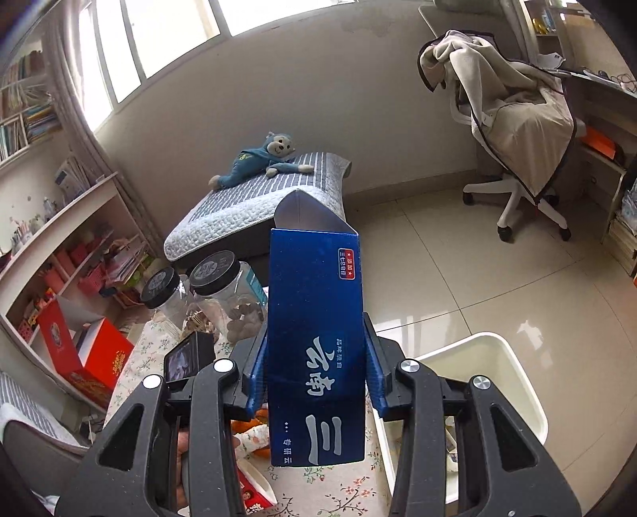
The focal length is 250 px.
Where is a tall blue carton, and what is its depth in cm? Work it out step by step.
Position in the image: (314, 318)
Endpoints: (266, 344), (366, 344)
Size in pixels = 366 - 266 = 100 px
True size ~ 4.2 cm
Distance = focal length * true size / size in pixels = 250 * 4.2 / 100 = 10.5 cm
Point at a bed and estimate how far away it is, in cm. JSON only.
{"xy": [254, 203], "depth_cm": 64.7}
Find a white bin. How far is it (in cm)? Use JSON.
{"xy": [513, 366], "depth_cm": 24.5}
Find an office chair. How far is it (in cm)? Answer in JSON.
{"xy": [513, 199], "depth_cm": 76.0}
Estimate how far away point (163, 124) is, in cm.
93.7
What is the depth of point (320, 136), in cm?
104.9
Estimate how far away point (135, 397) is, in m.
0.053
